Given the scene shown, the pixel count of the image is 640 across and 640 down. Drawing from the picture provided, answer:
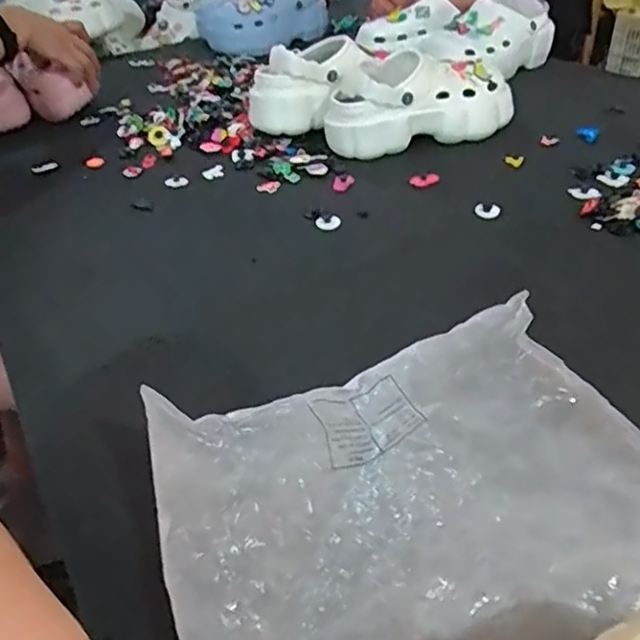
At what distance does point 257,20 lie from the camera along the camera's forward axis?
1184 mm

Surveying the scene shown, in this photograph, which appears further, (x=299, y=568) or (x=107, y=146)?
(x=107, y=146)

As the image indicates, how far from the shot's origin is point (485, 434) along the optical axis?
42.1cm

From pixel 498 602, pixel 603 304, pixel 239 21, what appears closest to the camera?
pixel 498 602

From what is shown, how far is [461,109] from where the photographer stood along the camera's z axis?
2.614 ft

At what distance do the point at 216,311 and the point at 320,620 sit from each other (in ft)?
1.016

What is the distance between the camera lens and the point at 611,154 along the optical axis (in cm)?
77.3

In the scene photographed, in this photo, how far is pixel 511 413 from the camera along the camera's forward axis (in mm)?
419

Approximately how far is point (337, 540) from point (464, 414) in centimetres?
12.8

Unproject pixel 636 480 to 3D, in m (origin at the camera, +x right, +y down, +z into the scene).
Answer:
(0.196, 0.099, 0.382)

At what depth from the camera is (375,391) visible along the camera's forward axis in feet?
1.508

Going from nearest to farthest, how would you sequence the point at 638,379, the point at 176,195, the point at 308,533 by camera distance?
the point at 308,533 < the point at 638,379 < the point at 176,195

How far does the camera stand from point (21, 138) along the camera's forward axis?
949mm

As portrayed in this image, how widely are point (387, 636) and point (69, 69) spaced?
89.7 centimetres

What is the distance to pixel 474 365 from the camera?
444 millimetres

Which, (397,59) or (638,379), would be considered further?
(397,59)

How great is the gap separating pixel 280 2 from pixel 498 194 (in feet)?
2.453

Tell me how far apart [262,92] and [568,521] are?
2.161 feet

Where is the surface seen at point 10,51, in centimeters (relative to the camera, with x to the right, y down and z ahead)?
(-44.0, -38.1, 87.6)

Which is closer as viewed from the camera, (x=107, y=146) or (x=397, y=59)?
(x=397, y=59)

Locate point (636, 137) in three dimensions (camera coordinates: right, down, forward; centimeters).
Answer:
(41.2, -23.7, 80.3)

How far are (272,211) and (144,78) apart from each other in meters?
0.598

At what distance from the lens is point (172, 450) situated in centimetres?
38.4
